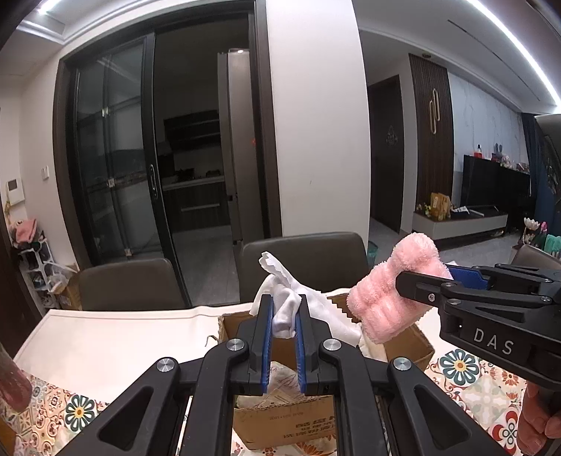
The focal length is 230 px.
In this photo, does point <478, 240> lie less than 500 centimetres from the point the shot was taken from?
Yep
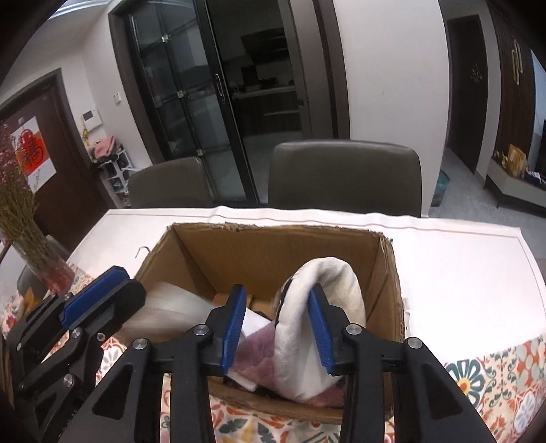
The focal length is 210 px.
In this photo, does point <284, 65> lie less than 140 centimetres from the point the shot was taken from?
Nope
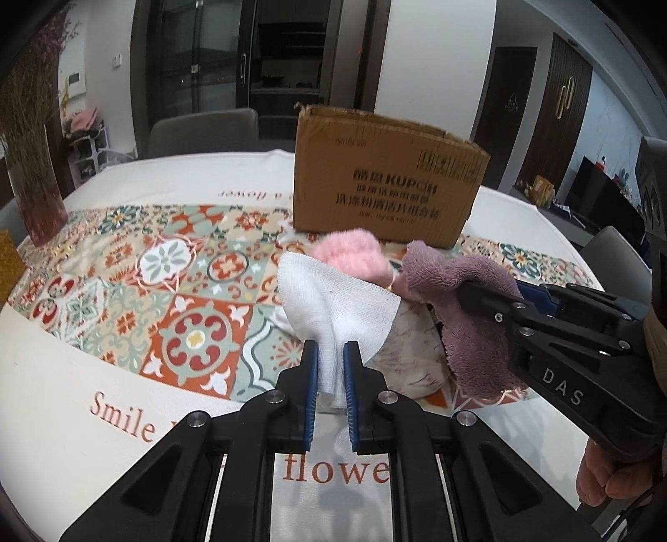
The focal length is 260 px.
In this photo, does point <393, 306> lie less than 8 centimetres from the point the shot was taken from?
Nope
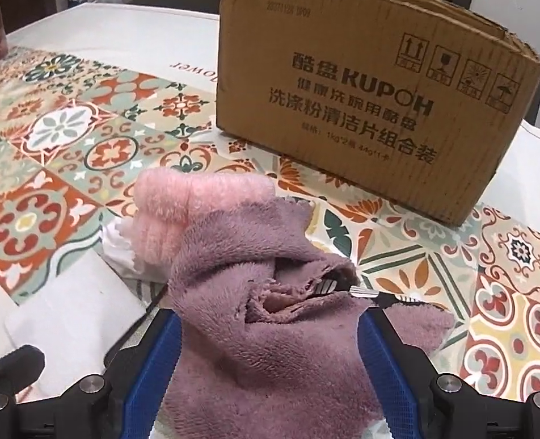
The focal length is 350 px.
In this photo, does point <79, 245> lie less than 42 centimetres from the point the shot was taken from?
Yep
